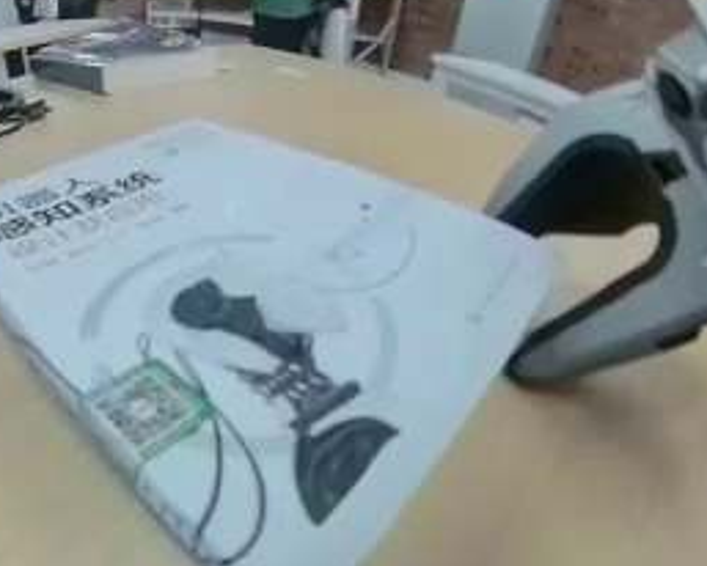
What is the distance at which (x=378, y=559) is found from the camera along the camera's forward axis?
9.0cm

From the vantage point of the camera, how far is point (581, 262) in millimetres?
274

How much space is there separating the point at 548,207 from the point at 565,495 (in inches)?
4.56

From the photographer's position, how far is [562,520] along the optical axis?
11.2cm

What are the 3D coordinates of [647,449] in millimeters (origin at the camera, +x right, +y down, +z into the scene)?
(124, 61, 149)

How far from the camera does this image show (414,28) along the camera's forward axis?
3411 mm

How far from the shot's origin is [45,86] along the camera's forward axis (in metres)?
0.395

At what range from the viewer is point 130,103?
1.183 ft

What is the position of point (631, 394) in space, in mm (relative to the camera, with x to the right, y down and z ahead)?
(129, 45, 174)

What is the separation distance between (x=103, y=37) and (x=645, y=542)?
66.8 centimetres

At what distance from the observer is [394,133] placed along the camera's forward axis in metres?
0.407

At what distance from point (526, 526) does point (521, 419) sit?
0.042 meters

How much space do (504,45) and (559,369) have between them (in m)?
3.043

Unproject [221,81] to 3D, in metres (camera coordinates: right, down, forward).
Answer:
(-0.148, -0.247, 0.474)

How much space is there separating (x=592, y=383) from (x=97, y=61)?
521 millimetres

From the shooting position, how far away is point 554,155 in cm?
16.4

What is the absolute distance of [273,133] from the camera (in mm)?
338

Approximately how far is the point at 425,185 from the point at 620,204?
158mm
